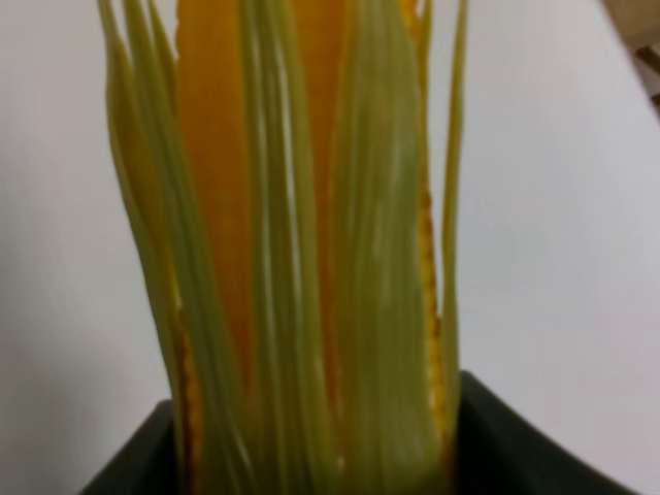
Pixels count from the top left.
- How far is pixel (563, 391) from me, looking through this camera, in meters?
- The estimated depth of pixel (563, 391) from the camera is 0.271 m.
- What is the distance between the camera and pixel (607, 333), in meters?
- In camera coordinates, pixel (607, 333) has a depth of 0.298 m.
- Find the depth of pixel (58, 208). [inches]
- The estimated depth of pixel (58, 208) from the camera is 6.6 in.
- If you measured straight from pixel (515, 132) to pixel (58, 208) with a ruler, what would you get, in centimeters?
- From pixel (515, 132) to pixel (58, 208) it is 20.3 cm.
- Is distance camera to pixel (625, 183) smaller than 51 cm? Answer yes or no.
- Yes
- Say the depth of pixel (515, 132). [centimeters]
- Pixel (515, 132) lies at roughly 29.0 cm from the camera.
